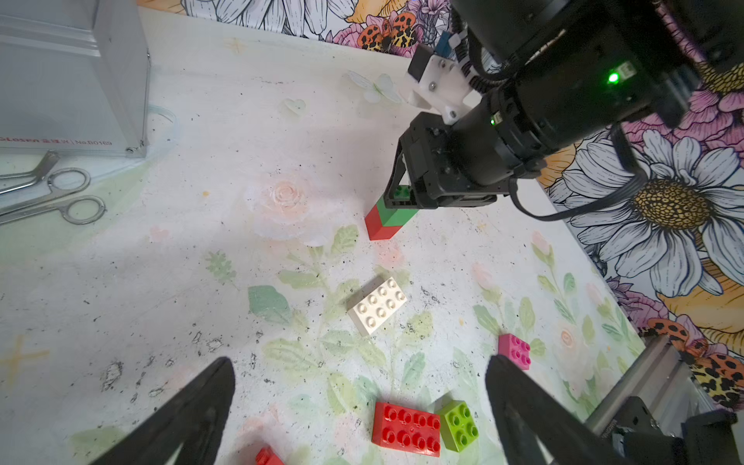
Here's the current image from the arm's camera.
Q: If a tool sits on the left side of the small pink brick located at (512, 347) in the camera's view and pushes it sideways, will the small pink brick located at (512, 347) move away from the gripper?
A. no
B. yes
A: B
Q: To separate the white brick located at (386, 299) from the small pink brick located at (512, 347) by inserting the gripper between them, on which side of the white brick located at (386, 299) does it enter in the image, left or right?
A. right
B. left
A: A
